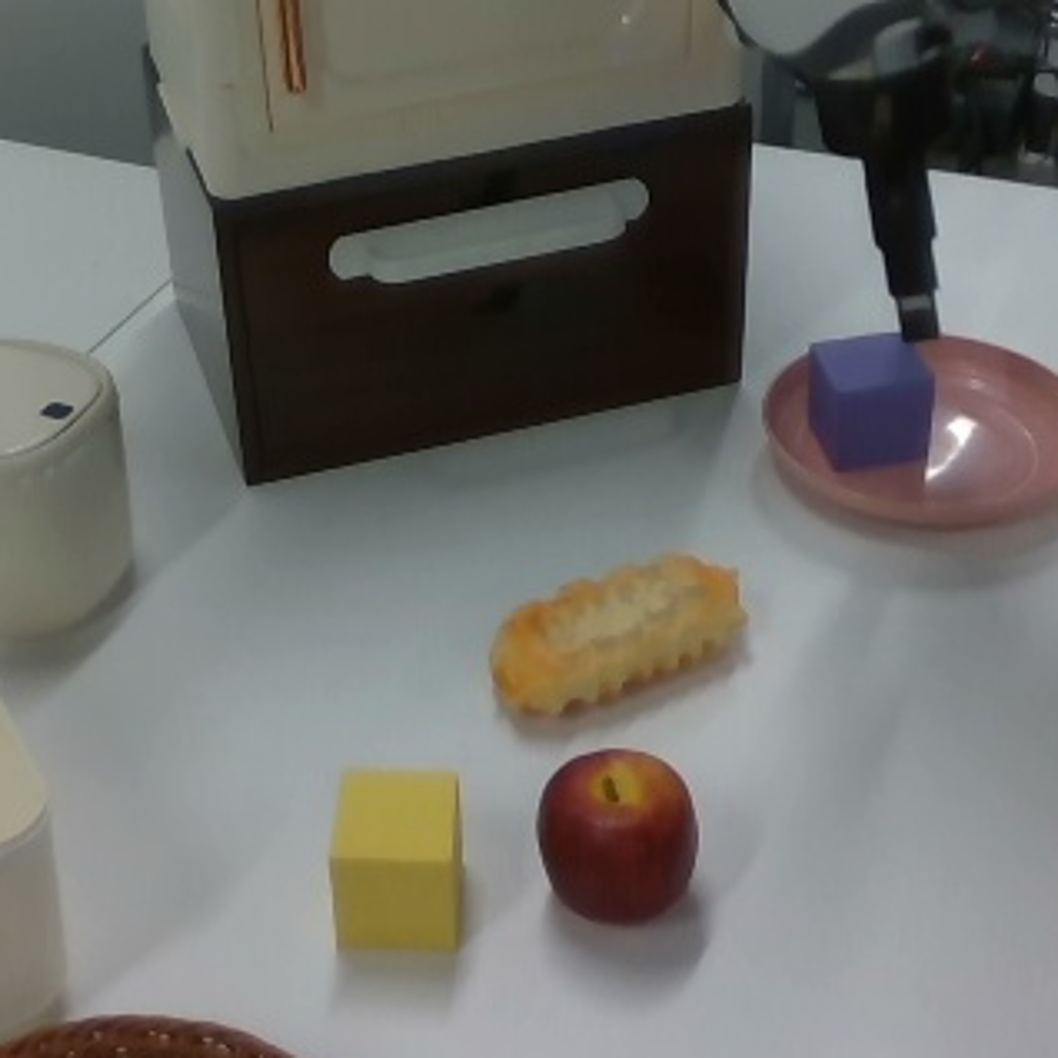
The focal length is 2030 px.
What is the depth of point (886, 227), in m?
1.127
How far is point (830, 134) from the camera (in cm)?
115.6
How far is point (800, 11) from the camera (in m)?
0.970
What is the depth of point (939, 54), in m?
1.133
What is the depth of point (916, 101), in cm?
112.4
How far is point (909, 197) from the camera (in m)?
1.120
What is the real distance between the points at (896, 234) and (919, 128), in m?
0.060
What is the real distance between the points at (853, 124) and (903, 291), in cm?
9.8
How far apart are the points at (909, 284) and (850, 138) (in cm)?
8.9
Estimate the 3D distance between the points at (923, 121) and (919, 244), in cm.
6.9
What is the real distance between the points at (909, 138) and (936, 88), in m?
0.031
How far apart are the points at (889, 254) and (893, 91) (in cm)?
9.0
